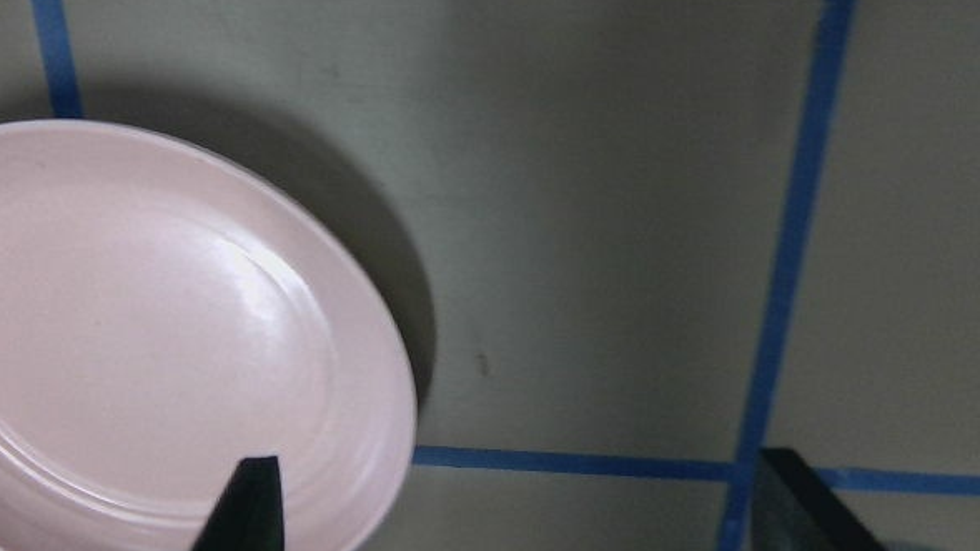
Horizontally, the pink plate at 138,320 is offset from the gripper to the left.
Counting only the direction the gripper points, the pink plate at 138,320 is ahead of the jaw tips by 12 cm.
